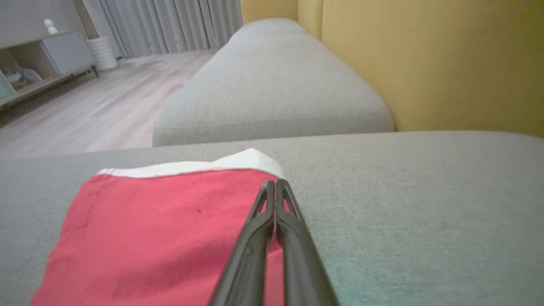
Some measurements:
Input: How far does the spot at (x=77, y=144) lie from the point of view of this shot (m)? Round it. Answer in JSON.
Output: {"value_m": 1.14}
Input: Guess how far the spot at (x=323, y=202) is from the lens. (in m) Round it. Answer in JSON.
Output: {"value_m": 0.19}
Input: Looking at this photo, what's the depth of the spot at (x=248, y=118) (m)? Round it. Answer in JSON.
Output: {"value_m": 0.44}
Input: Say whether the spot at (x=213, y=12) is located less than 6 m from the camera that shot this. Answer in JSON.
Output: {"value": true}
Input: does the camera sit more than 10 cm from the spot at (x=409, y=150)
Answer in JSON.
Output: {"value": true}
